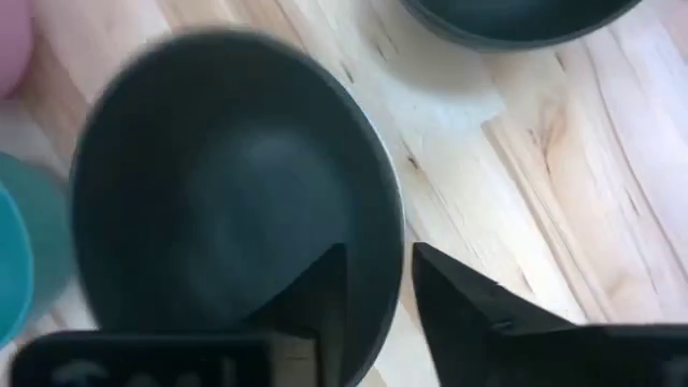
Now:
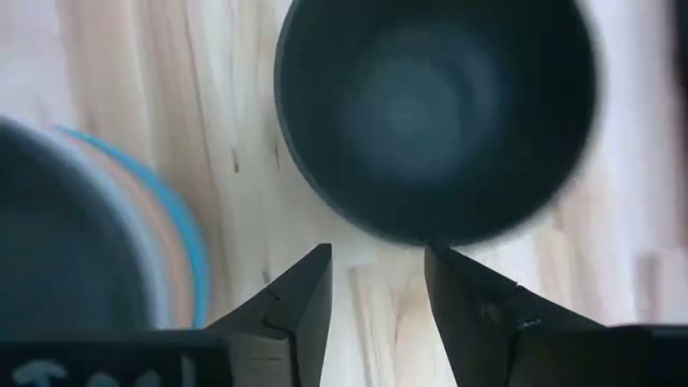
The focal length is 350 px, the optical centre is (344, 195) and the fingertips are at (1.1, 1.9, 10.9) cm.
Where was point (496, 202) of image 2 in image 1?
out of view
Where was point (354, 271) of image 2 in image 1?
[487, 123]
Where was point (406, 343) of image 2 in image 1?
[558, 168]
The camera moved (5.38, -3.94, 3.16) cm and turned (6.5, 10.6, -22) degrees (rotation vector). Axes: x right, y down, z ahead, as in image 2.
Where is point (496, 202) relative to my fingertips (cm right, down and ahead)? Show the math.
Match in image 1: out of view, so can't triangulate
Depth ≈ 17.8 cm
Right of the camera = (x - centre x) * depth / focal length = (496 - 344) * 17.8 / 350 = 7.7 cm
Down from the camera = (y - centre y) * depth / focal length = (202 - 195) * 17.8 / 350 = 0.4 cm
From the fingertips = (right, down, depth) - fingertips = (7.7, 0.4, 17.8) - (1.1, 1.9, 10.9) = (6.6, -1.5, 6.9) cm
Between the fingers? no
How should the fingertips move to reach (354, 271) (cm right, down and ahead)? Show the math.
Match in image 1: (487, 123)
Lens distortion: small
With the camera's turn undone = (487, 123) rotated by (-6.5, -10.6, 22) degrees = (424, 209)
Parallax in x = 424 - 354 = 70 px
Pixels from centre = 424 - 344 = 80 px
Depth = (focal length * move right - pixels from centre * move ahead) / parallax = (350 * 5.38 - 80 * 3.16) / 70 = (1883 - 252.8) / 70 = 1630.2 / 70 = 23.3 cm
Right of the camera = (x - centre x) * depth / focal length = (354 - 344) * 23.3 / 350 = 0.7 cm
Down from the camera = (y - centre y) * depth / focal length = (271 - 195) * 23.3 / 350 = 5.1 cm
From the fingertips = (right, down, depth) - fingertips = (0.7, 5.1, 23.3) - (1.1, 1.9, 10.9) = (-0.4, 3.2, 12.4) cm
Between the fingers? no
